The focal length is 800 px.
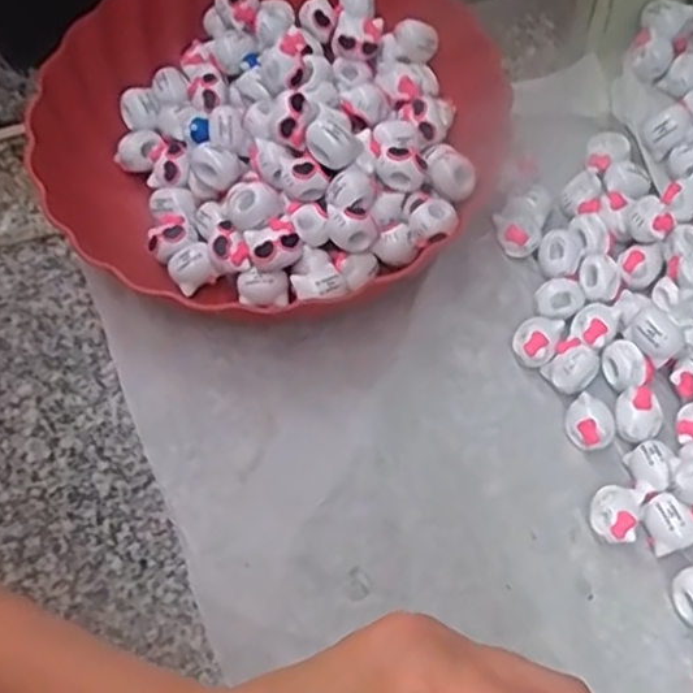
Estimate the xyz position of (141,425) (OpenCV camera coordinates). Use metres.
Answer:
(-0.101, 0.041, 0.401)

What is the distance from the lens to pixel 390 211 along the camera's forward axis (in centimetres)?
43.0

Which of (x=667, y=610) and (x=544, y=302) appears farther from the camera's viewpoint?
(x=544, y=302)

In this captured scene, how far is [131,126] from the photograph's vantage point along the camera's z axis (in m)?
0.48

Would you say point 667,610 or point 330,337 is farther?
point 330,337

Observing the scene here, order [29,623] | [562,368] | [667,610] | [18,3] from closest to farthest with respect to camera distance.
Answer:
1. [29,623]
2. [667,610]
3. [562,368]
4. [18,3]

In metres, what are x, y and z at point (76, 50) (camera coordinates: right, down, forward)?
(-0.148, -0.162, 0.471)

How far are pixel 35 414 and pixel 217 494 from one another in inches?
4.15

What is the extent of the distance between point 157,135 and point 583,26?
0.25m

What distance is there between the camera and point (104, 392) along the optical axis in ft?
1.35

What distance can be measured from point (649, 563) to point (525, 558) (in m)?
0.06

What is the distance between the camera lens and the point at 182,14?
0.49 metres

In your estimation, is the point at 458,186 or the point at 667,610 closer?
the point at 667,610

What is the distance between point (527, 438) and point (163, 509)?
0.18 meters

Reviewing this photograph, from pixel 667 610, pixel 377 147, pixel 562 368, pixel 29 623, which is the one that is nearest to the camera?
pixel 29 623

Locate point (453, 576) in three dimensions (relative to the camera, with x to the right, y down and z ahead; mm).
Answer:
(48, 104, 348)

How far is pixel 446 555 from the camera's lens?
0.35 meters

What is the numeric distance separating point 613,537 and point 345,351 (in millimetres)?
159

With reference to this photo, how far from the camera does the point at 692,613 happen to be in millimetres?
323

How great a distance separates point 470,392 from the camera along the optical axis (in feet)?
1.30

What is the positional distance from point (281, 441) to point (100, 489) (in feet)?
0.29

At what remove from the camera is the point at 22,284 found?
454 mm

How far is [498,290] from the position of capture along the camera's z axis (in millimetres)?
427
